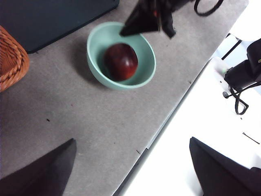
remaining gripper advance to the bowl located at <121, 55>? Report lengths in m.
0.218 metres along the approach axis.
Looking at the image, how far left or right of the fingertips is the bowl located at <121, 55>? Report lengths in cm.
It comes to 2.2 centimetres left.
